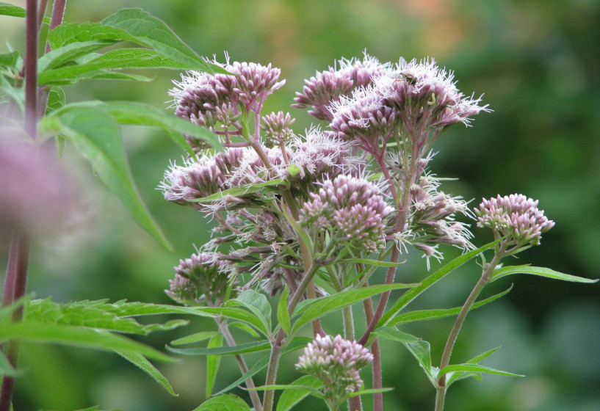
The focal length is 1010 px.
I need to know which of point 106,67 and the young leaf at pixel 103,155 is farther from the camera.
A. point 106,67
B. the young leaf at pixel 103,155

A.

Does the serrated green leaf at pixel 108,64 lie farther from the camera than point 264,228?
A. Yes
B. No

B.

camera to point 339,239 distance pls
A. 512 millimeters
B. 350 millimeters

B.

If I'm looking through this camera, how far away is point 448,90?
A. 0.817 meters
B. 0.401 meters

B.

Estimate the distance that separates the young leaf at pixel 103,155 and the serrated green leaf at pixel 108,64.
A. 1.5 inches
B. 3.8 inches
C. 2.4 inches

C.

